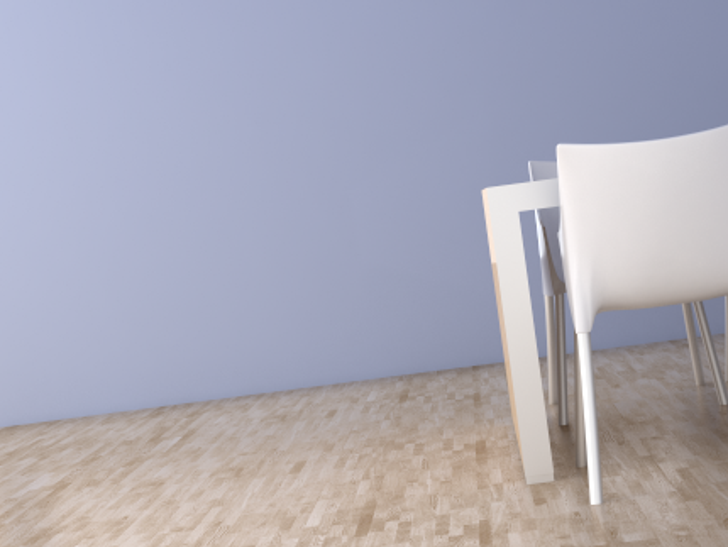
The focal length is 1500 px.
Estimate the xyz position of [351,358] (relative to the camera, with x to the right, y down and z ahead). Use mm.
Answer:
(-53, 355, 6353)

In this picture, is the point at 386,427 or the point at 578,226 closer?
the point at 578,226

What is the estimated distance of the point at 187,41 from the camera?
6.33 meters

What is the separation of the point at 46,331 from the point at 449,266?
1.73 meters

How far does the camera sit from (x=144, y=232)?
6384 millimetres

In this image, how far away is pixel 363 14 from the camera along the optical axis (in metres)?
6.28

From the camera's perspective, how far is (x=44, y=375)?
6443 millimetres

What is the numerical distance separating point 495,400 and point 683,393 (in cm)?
71

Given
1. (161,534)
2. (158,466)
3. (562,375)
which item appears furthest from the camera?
(158,466)

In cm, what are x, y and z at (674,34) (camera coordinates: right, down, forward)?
(129, -99, 619)

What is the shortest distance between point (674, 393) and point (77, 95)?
296cm

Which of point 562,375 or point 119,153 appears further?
point 119,153

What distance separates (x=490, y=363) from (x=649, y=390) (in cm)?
147

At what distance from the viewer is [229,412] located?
588 cm

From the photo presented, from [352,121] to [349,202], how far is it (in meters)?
0.34

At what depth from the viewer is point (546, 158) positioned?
20.5 ft

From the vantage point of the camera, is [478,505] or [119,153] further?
[119,153]

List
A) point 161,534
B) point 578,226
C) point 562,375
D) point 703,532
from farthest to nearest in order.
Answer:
point 562,375 > point 161,534 > point 578,226 > point 703,532

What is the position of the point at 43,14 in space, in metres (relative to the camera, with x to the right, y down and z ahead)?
(-1.36, -1.10, 6.37)

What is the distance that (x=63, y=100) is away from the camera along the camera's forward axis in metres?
6.38

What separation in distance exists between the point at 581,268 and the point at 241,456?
5.53ft

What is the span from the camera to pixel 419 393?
5.64 meters

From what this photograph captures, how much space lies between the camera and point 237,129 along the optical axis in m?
6.34
